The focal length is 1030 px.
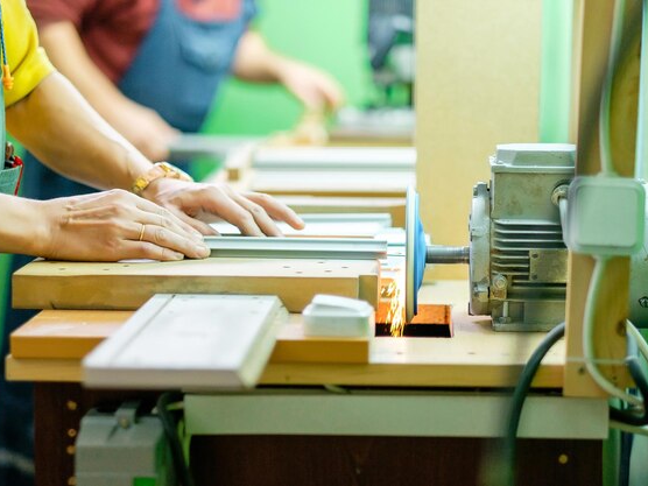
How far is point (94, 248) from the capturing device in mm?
1364

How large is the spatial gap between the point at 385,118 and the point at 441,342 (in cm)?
275

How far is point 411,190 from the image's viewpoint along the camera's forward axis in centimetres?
130

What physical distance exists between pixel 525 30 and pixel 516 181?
2.42 feet

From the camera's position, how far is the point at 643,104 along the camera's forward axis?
1810 millimetres

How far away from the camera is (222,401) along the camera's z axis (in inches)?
46.2

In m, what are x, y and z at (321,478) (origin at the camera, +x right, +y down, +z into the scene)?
(0.00, 0.28, 1.24)

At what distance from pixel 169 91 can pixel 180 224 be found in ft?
7.88

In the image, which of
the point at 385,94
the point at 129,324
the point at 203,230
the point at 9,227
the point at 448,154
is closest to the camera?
the point at 129,324

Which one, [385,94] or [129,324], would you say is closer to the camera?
[129,324]

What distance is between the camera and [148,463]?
3.60 feet

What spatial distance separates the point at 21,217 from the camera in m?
1.32

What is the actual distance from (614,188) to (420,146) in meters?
0.94

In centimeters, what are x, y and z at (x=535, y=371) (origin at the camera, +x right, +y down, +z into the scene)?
(23, 14, 113)

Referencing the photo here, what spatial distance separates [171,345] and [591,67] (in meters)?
0.51

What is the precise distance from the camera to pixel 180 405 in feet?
3.87

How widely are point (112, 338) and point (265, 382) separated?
0.22 metres

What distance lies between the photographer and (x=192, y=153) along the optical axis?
3.16m

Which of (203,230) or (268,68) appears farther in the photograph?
(268,68)

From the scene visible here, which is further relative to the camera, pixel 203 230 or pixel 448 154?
pixel 448 154

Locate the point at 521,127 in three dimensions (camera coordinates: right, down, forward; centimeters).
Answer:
(37, -22, 196)

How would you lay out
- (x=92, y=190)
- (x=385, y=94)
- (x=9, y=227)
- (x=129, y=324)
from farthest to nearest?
1. (x=385, y=94)
2. (x=92, y=190)
3. (x=9, y=227)
4. (x=129, y=324)

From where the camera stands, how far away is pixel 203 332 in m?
1.05
